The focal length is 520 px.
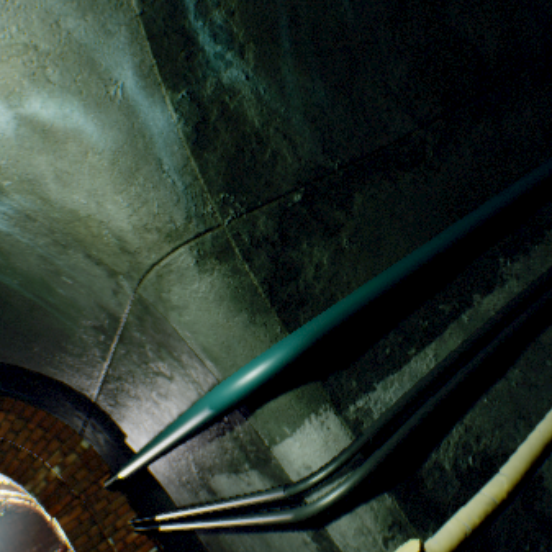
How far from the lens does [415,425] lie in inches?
89.0

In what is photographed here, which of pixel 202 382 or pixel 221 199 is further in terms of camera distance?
pixel 202 382

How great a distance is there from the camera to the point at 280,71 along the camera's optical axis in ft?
8.09

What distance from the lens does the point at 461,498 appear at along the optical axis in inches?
90.9

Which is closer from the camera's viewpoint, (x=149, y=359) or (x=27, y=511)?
(x=149, y=359)

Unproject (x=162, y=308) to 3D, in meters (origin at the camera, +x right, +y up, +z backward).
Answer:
(-0.47, -0.14, -2.39)

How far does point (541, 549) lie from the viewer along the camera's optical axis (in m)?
2.34

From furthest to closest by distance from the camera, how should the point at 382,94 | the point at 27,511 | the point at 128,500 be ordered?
the point at 27,511 → the point at 128,500 → the point at 382,94

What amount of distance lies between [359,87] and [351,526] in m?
2.09

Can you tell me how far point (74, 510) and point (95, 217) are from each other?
196 inches

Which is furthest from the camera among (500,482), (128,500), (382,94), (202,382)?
(128,500)

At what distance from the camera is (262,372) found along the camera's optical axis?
2133 mm

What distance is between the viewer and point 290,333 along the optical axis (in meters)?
2.31

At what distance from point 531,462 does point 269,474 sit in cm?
181

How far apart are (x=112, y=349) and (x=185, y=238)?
1332 millimetres

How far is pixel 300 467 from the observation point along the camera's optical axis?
2.25 meters

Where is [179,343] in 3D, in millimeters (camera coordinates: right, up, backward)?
(-416, -298, -2492)

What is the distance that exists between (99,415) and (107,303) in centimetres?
241

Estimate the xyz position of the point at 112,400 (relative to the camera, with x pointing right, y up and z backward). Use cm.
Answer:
(-117, -91, -418)

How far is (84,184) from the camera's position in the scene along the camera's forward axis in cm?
219

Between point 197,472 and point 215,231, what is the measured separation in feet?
6.23

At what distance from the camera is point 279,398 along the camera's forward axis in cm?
224
